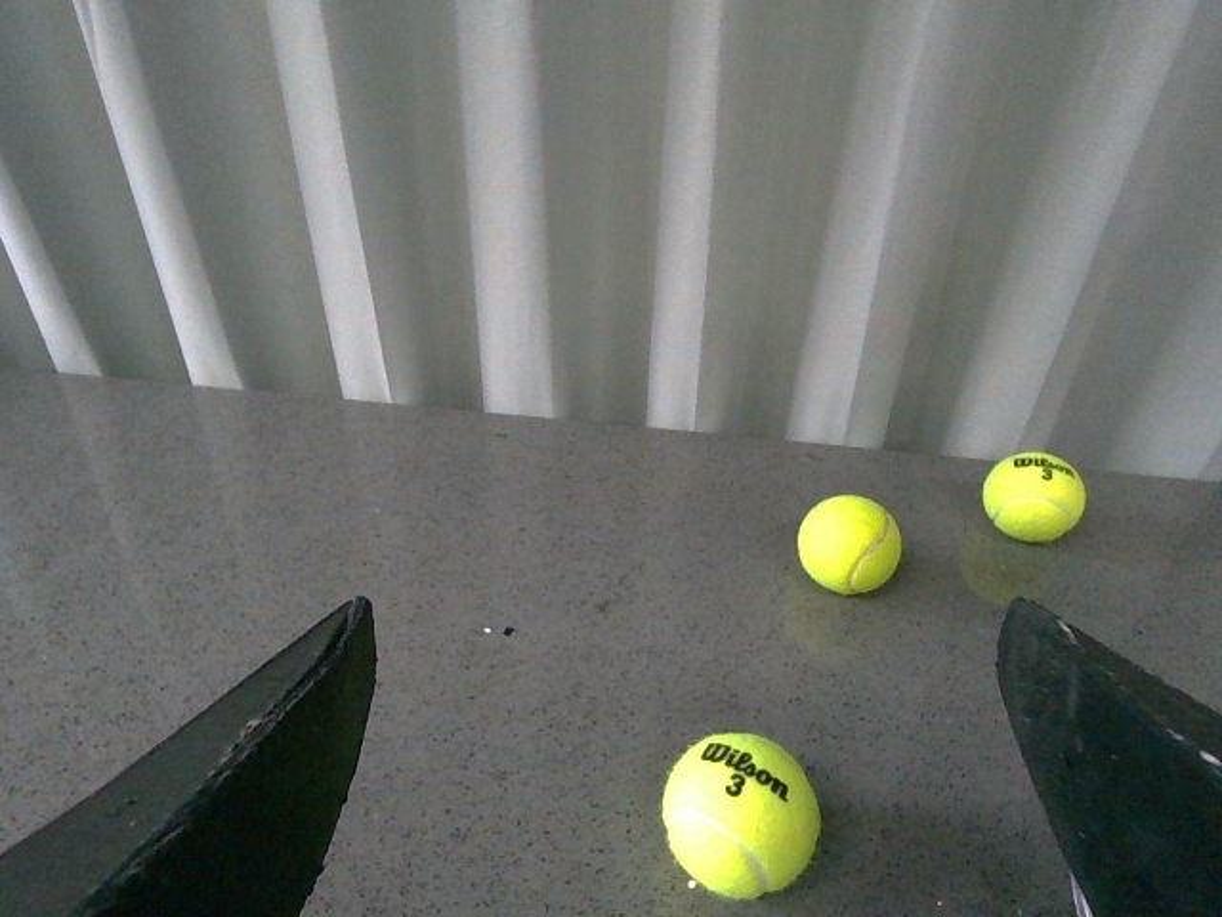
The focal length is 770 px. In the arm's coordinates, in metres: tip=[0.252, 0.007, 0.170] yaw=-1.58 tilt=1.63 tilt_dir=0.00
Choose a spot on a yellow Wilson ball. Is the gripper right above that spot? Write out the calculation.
Yellow Wilson ball: at (743, 816)
Going straight down, the gripper lands: below the picture
Gap right in the picture ≈ 0.052 m
Gap up in the picture ≈ 0.138 m
Picture right, in the arm's axes = (cos(yaw), sin(yaw)) = (cos(-1.58), sin(-1.58)) = (-0.009, -1.000)
Picture up, in the arm's axes = (-sin(yaw), cos(yaw)) = (1.000, -0.009)
Move = gap right · picture right + gap up · picture up = 0.052 · (-0.009, -1.000) + 0.138 · (1.000, -0.009) = (0.138, -0.053) m
Goal = tip + move = (0.252, 0.007) + (0.138, -0.053) = (0.390, -0.046) m
Length of the move = √(0.138² + (-0.053)²) = 0.148 m
Lined up (within 0.02 m)? 0.148 ≥ 0.02, so no
